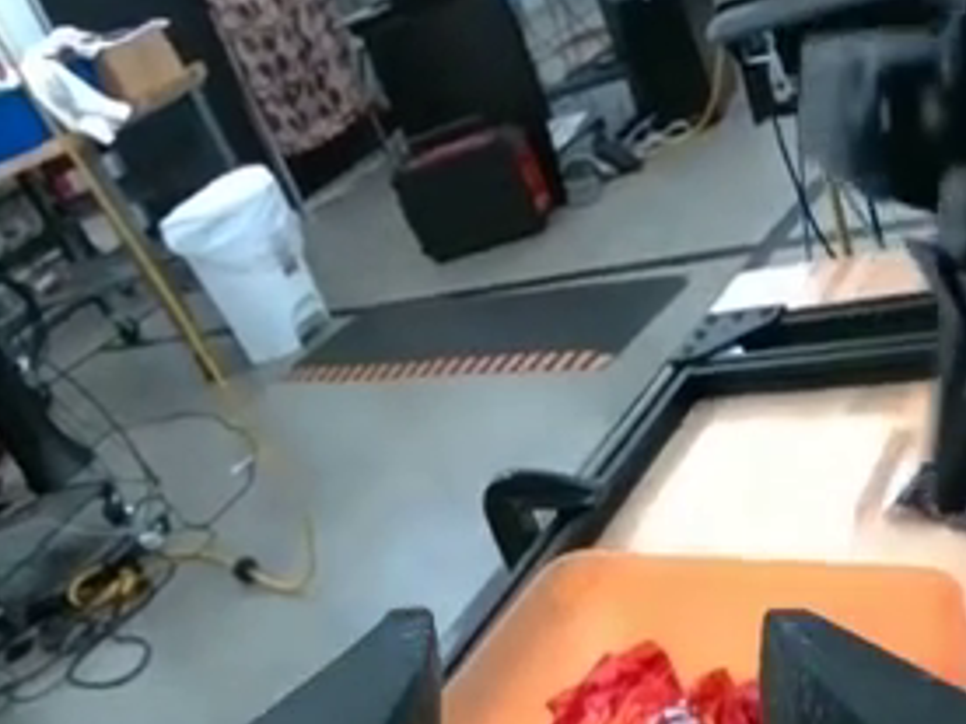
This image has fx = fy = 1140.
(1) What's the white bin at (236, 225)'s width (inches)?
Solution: 15.6 in
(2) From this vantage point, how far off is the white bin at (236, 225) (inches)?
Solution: 157.3 in
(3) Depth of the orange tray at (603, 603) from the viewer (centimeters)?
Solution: 50.0 cm
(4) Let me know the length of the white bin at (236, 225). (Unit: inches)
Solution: 25.0 in
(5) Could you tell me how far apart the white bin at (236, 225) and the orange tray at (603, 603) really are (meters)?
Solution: 3.737 m
